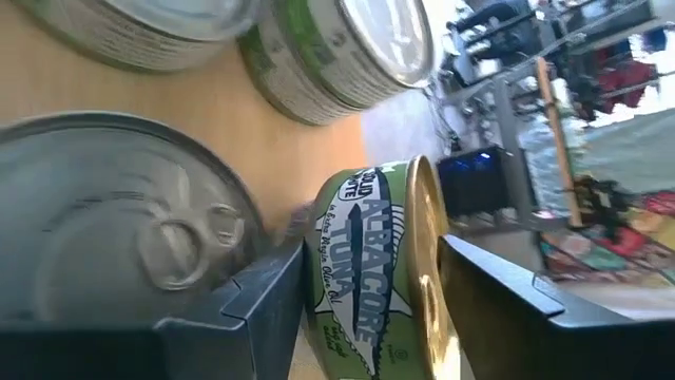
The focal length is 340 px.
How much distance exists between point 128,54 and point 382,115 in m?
2.163

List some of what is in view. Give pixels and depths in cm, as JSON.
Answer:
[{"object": "silver pull-tab lid", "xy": [142, 243], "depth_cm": 9.0}]

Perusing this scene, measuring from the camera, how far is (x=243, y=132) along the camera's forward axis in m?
0.163

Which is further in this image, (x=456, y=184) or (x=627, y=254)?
(x=627, y=254)

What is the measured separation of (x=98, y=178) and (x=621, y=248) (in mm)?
4931

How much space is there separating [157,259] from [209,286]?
0.017 meters

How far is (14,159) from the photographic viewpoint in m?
0.075

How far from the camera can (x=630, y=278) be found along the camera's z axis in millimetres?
3760

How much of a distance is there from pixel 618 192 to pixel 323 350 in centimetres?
322.0

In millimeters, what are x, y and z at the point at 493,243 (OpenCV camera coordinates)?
(1399, 498, 3233)

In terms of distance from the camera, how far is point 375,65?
146 millimetres

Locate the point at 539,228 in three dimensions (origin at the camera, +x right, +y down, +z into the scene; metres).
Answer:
(1.484, 0.290, 2.604)

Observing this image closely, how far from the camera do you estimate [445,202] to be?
2.663 meters

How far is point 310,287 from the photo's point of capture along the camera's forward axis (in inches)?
3.78

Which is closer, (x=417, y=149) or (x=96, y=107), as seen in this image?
(x=96, y=107)

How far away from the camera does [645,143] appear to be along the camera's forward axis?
11.584 feet

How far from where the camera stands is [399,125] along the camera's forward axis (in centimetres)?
236.2

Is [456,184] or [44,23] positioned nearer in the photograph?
[44,23]
